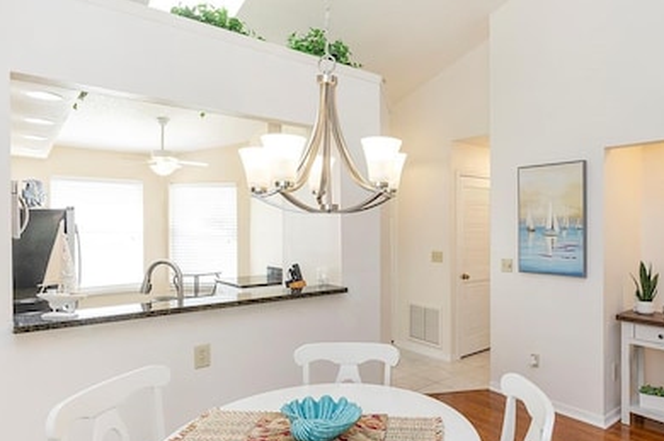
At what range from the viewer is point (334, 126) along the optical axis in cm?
182

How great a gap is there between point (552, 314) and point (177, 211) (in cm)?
524

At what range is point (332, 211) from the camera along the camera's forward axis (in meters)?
1.78

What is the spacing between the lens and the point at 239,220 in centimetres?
634

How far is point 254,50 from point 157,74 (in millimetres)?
584

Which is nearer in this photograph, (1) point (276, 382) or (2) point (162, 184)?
(1) point (276, 382)

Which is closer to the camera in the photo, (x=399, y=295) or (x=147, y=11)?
(x=147, y=11)

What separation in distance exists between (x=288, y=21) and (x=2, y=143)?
85.8 inches

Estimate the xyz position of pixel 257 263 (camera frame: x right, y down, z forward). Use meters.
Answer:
(-0.85, 0.53, 6.07)

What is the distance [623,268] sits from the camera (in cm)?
320

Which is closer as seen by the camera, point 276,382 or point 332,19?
point 276,382

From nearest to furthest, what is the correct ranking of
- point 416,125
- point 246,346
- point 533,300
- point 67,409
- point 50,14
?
point 67,409 → point 50,14 → point 246,346 → point 533,300 → point 416,125

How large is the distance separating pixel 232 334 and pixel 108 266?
451cm

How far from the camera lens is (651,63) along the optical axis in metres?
2.79

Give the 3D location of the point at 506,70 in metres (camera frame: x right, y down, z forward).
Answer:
(1.49, -1.27, 3.76)

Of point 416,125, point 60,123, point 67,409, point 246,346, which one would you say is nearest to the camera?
point 67,409

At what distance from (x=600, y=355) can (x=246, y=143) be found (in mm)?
4633

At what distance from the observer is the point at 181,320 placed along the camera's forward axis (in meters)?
2.54

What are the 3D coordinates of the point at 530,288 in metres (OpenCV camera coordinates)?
(1.62, 0.55, 3.56)

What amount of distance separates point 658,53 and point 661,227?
1.30 metres

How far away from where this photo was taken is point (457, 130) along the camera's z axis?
4669 mm

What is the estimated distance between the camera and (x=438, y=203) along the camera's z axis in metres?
4.85

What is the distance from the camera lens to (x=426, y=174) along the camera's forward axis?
197 inches
